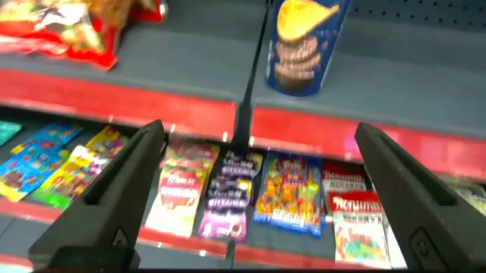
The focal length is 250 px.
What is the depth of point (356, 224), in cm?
58.0
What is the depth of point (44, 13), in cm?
27.8
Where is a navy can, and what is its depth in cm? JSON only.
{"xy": [307, 19], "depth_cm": 21.1}
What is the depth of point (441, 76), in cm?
33.1
